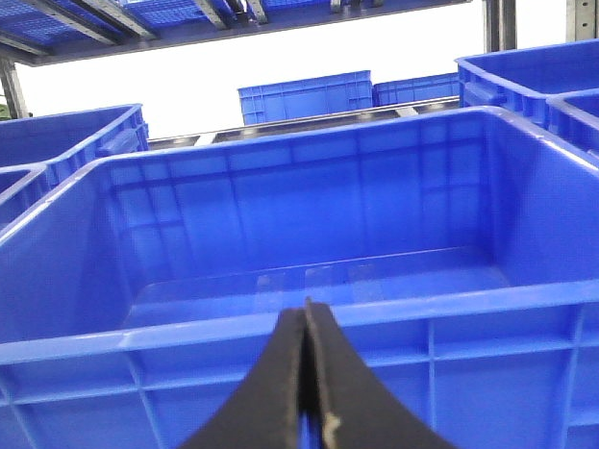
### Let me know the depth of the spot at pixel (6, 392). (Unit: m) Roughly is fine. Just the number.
0.22

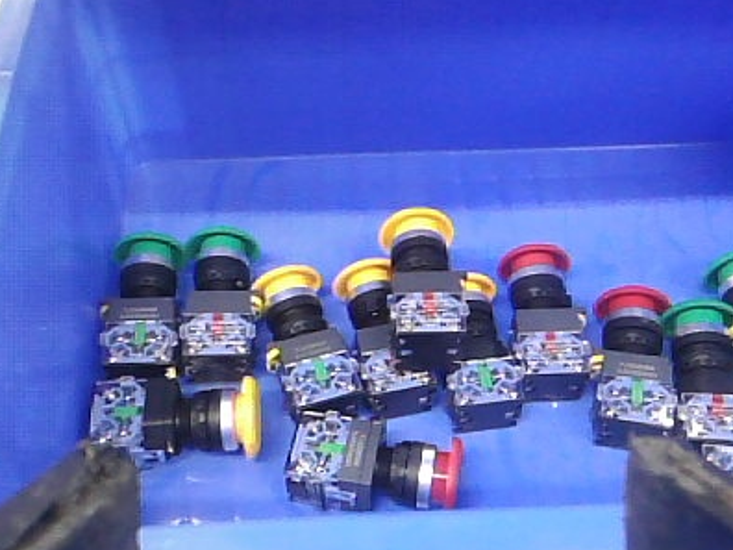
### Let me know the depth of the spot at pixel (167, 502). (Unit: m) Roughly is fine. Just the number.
0.41

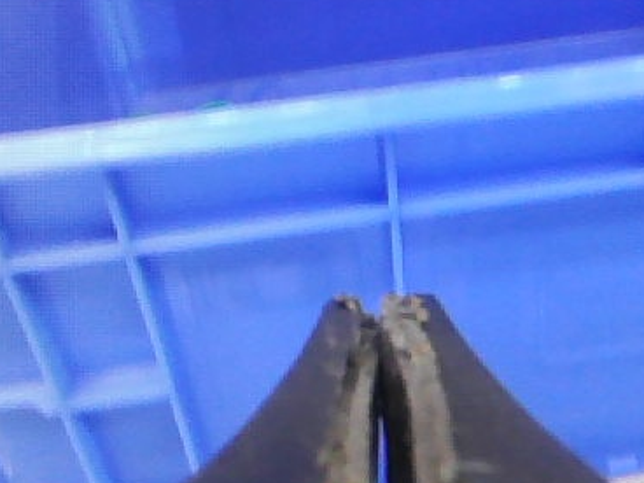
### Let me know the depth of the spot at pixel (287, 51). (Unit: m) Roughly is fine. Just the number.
0.51

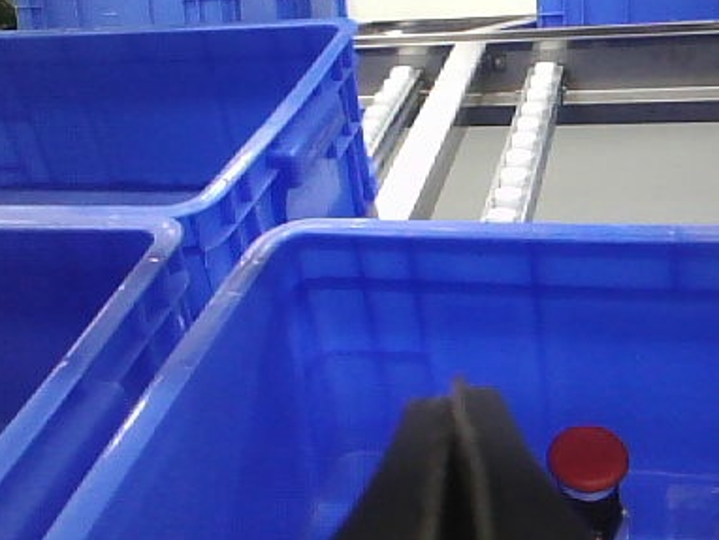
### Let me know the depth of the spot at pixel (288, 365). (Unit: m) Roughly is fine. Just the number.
0.51

